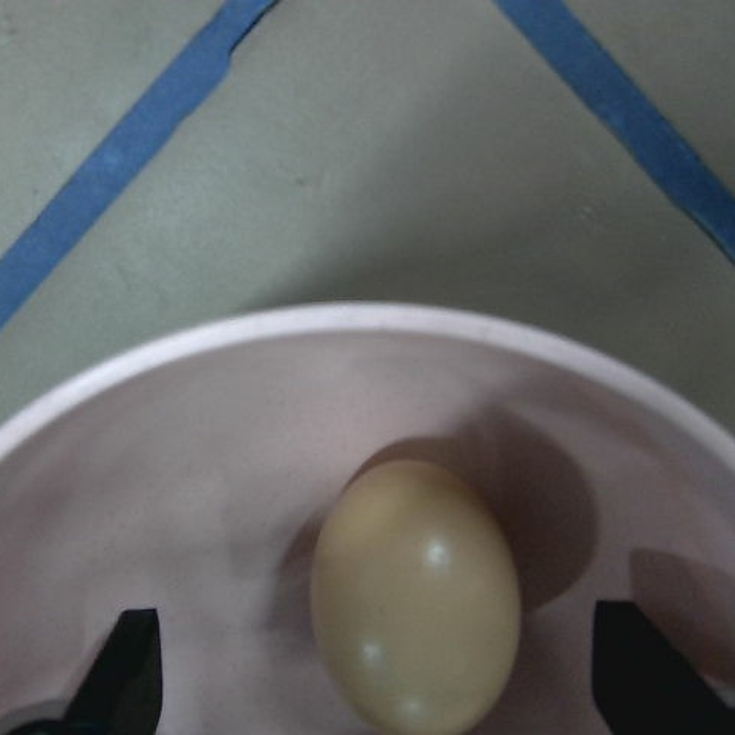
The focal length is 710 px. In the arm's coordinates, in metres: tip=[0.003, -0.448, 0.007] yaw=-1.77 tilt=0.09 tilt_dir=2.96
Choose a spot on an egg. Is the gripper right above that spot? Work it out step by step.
Egg: pixel (415, 590)
Spot straight below the gripper: (371, 624)
Offset right in the picture ~ 0.007 m
Offset up in the picture ~ 0.019 m
Picture right, in the arm's axes = (cos(yaw), sin(yaw)) = (cos(-1.77), sin(-1.77)) = (-0.198, -0.980)
Picture up, in the arm's axes = (-sin(yaw), cos(yaw)) = (0.980, -0.198)
Move = offset right * picture right + offset up * picture up = 0.007 * (-0.198, -0.980) + 0.019 * (0.980, -0.198) = (0.017, -0.011) m
New position = tip + move = (0.003, -0.448) + (0.017, -0.011) = (0.020, -0.459) m
Distance to move = sqrt(0.017**2 + (-0.011)**2) = 0.02025 m
Lined up (within 0.02 m)? 0.02025 >= 0.02, so no
